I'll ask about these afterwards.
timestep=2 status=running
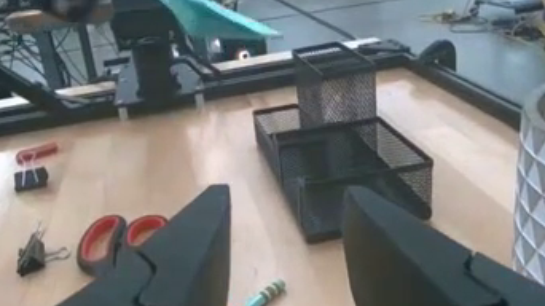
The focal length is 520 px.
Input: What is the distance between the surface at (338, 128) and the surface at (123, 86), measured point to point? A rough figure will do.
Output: 14 inches.
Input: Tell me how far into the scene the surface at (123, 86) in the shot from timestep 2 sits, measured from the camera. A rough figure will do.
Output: 28 inches.
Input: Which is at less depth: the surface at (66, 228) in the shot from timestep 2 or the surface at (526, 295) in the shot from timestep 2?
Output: The surface at (526, 295) in the shot from timestep 2.
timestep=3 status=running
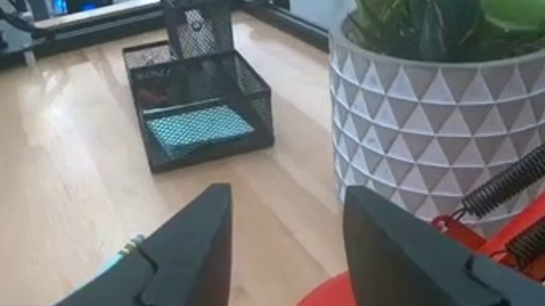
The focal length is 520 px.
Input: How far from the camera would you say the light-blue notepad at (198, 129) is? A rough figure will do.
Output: 17 inches.
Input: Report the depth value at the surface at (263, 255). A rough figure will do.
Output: 13 inches.
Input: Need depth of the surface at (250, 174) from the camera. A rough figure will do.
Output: 16 inches.
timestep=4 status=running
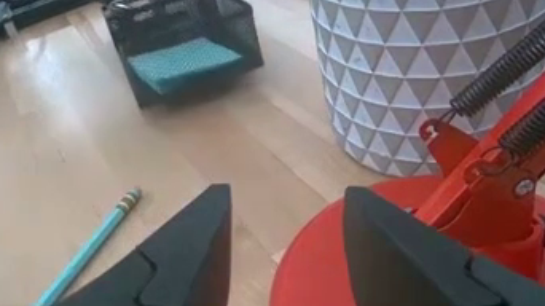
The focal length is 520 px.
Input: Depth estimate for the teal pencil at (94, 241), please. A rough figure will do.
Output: 12 inches.
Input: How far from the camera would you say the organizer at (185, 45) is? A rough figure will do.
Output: 18 inches.
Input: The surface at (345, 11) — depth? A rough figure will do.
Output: 10 inches.
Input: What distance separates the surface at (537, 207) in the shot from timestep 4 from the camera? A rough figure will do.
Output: 9 inches.
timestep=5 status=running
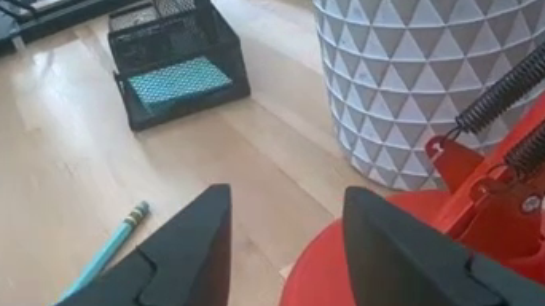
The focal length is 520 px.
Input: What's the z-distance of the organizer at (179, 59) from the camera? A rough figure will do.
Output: 18 inches.
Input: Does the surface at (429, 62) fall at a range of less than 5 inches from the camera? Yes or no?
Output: No.
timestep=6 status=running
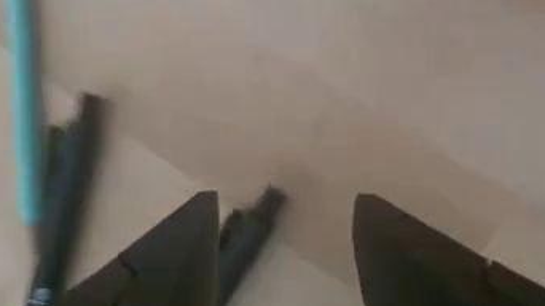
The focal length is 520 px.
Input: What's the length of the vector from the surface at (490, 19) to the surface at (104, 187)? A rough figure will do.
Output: 5 inches.
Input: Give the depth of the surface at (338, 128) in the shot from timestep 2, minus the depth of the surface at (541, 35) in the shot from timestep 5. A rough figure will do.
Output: 10 inches.
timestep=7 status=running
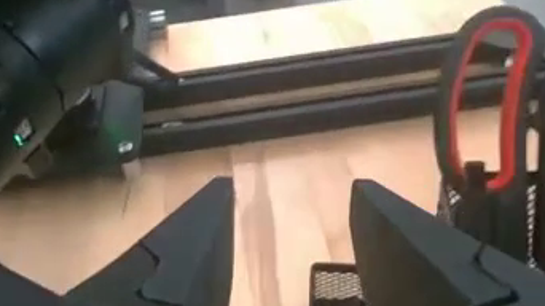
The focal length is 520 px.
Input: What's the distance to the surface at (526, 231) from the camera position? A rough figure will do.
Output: 7 inches.
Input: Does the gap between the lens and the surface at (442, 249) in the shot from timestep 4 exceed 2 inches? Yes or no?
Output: Yes.
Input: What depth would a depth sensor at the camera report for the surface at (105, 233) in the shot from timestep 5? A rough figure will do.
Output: 13 inches.
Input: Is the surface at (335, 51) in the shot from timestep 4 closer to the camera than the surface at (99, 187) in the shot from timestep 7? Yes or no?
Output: Yes.
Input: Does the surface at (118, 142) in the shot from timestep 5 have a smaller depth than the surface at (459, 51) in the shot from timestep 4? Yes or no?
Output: No.
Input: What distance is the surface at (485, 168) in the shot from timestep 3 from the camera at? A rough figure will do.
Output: 10 inches.
